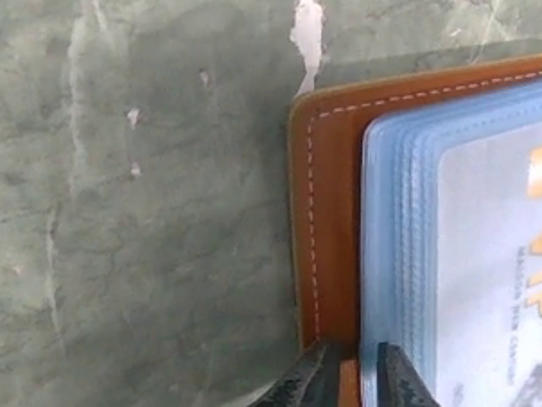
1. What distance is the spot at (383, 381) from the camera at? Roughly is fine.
12 cm
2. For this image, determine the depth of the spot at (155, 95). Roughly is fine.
12 cm
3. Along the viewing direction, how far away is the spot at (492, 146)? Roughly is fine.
13 cm
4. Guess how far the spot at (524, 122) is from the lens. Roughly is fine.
13 cm
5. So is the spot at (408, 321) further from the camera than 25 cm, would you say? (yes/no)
no
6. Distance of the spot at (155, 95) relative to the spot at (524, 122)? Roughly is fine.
7 cm
